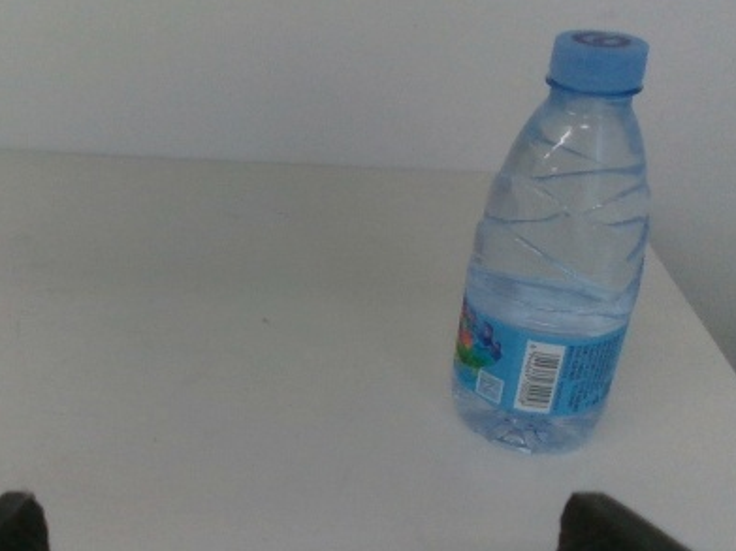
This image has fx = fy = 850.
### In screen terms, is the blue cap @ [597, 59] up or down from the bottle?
Up

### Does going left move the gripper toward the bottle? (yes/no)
No

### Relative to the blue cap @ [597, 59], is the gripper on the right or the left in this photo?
Left

